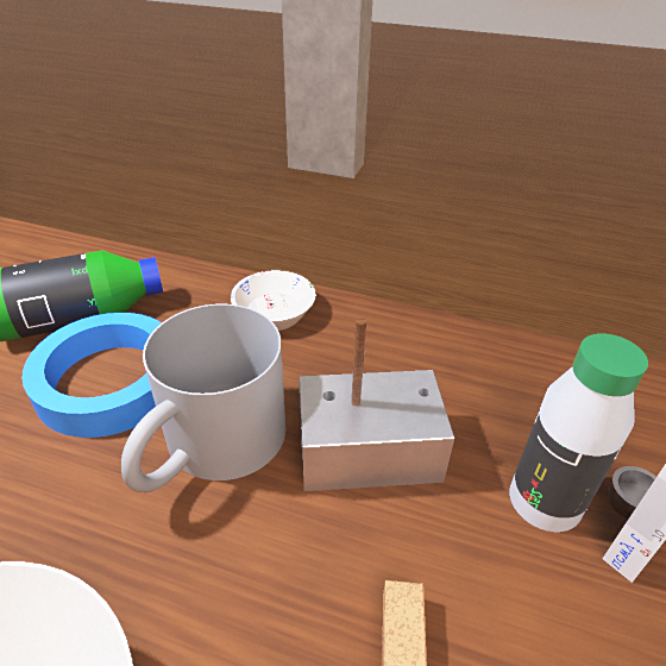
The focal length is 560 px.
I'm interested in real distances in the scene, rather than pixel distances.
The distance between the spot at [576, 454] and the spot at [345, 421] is 125 millimeters.
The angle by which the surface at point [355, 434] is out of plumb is 90°.
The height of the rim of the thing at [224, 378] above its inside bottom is 72 millimeters.
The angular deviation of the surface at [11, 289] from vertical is 54°.
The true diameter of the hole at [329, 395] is 8 millimeters.
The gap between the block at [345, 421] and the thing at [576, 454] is 40 millimeters.
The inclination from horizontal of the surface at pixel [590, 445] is 90°.
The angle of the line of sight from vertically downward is 49°.
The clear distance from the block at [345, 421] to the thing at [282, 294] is 86 millimeters.
